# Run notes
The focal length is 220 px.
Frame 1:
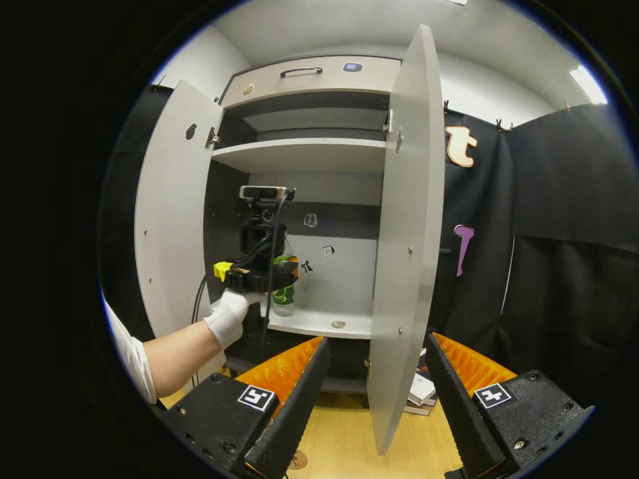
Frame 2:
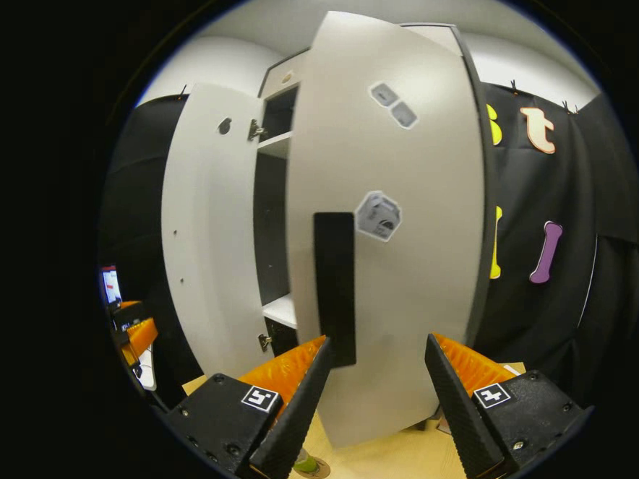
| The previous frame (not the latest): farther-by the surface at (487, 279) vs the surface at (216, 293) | 30 centimeters |
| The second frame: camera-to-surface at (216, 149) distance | 39 centimeters |
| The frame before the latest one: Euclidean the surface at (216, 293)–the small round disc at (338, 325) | 38 centimeters |
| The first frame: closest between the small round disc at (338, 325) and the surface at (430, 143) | the surface at (430, 143) |
